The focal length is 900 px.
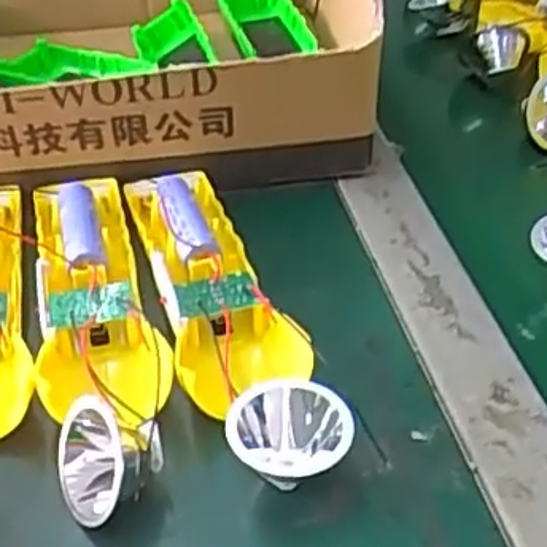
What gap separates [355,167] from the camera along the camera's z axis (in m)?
0.485

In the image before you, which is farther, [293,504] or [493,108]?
[493,108]

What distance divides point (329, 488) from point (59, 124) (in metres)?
0.225

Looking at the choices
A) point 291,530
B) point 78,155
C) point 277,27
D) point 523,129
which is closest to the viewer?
point 291,530

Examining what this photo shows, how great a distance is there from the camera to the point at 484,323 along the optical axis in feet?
1.292

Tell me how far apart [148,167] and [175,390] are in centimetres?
15.8

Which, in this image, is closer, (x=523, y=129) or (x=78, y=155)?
(x=78, y=155)

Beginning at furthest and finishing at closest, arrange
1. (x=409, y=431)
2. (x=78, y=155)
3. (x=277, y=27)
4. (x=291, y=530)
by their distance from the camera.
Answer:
(x=277, y=27), (x=78, y=155), (x=409, y=431), (x=291, y=530)

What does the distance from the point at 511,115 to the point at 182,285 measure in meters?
0.297

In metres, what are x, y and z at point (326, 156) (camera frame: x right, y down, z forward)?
(0.028, -0.061, 0.480)

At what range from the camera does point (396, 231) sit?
453 mm

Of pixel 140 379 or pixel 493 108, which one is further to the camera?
pixel 493 108

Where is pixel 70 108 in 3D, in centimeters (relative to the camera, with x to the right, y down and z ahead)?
(-9.7, -7.8, 43.2)

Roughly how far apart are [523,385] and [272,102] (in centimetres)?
18.5

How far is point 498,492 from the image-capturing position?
1.065ft

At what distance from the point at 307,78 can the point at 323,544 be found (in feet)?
0.760

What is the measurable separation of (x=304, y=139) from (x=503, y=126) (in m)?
0.178

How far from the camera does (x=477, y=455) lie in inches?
13.28

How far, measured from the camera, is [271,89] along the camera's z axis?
444mm

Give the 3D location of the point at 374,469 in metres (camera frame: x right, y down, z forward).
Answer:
(0.037, 0.073, 0.331)

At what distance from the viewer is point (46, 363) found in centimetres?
35.6

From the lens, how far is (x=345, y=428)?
315mm

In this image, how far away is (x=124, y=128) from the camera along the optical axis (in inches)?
17.54
